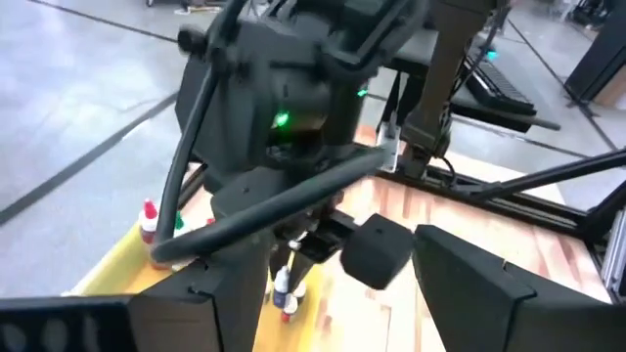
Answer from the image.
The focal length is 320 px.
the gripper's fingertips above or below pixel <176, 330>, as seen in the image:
Above.
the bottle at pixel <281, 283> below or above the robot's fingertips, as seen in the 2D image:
Below.
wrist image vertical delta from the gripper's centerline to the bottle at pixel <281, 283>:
13.9 cm down.
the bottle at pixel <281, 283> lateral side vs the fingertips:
Left.
